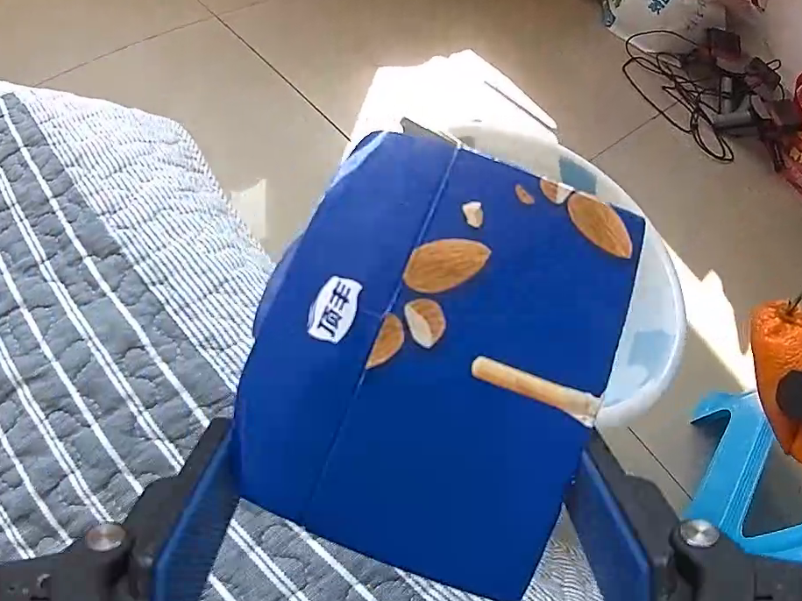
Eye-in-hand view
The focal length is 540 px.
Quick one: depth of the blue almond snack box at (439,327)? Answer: Around 10.0 cm.
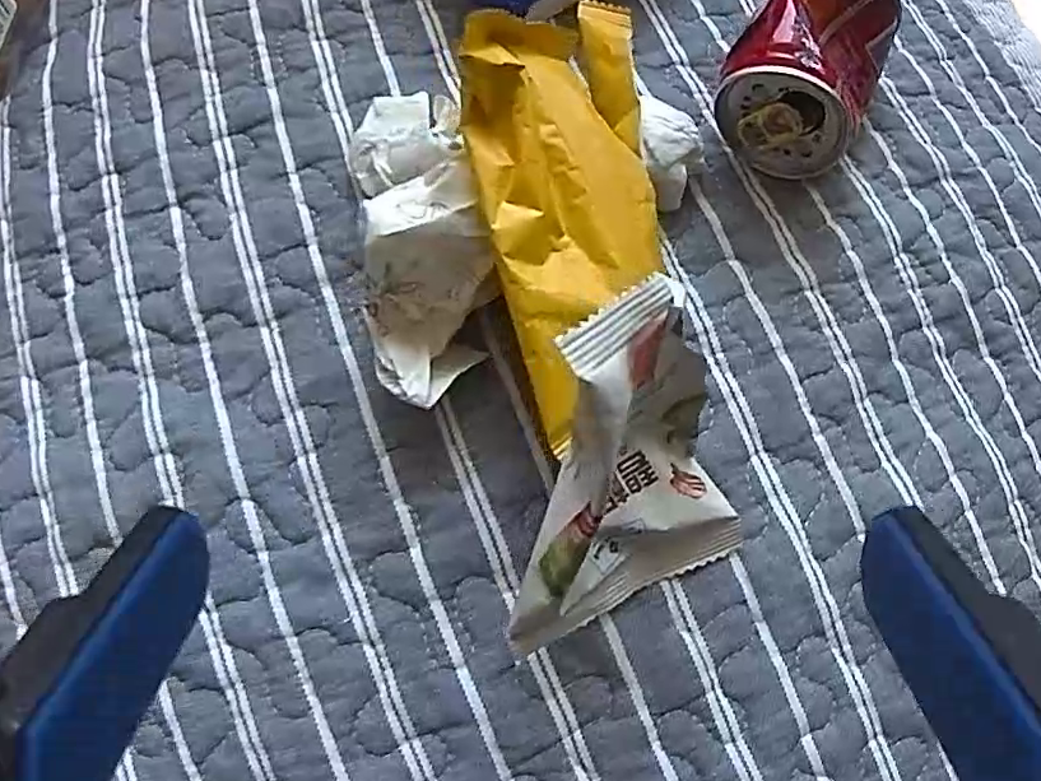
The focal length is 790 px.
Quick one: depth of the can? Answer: Around 23.1 cm.
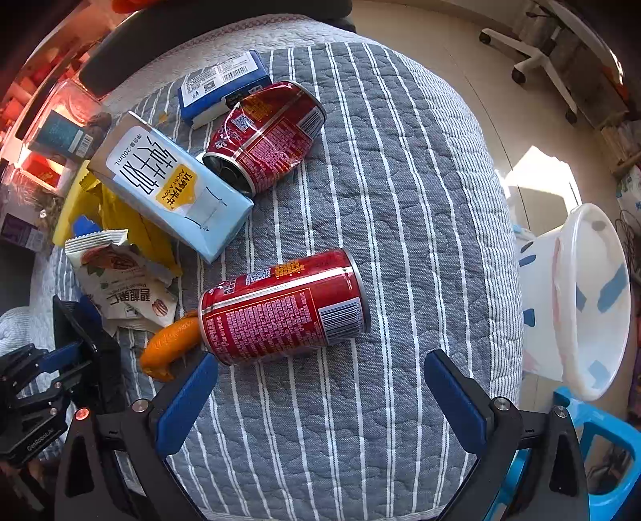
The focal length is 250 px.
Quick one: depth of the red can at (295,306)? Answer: Around 11.6 cm.
